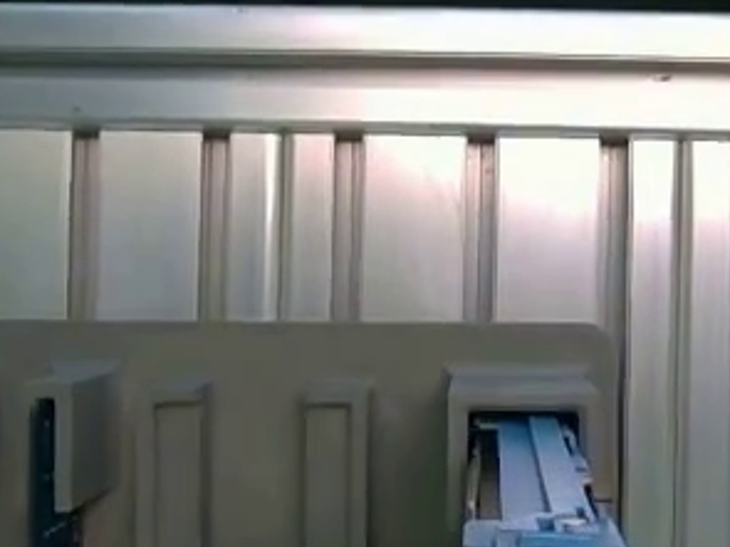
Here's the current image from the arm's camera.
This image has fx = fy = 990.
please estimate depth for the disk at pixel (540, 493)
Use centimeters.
19.2 cm

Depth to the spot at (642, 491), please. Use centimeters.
28.5 cm

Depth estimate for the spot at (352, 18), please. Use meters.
0.291 m

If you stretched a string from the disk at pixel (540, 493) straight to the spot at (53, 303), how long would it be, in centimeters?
17.2 cm

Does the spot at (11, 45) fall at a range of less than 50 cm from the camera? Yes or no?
yes

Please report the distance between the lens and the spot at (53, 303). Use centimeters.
30.3 cm

